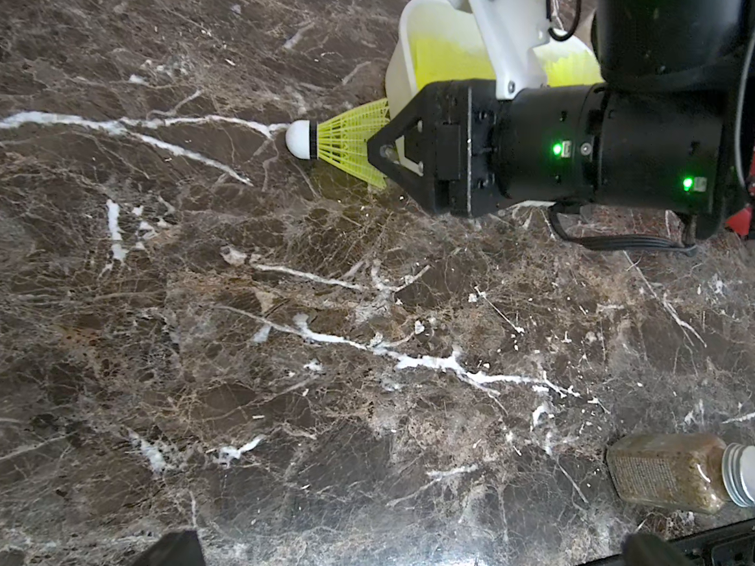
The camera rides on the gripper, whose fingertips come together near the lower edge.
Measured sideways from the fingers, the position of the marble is 17.5 centimeters left.
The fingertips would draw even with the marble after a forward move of 17.3 centimeters.
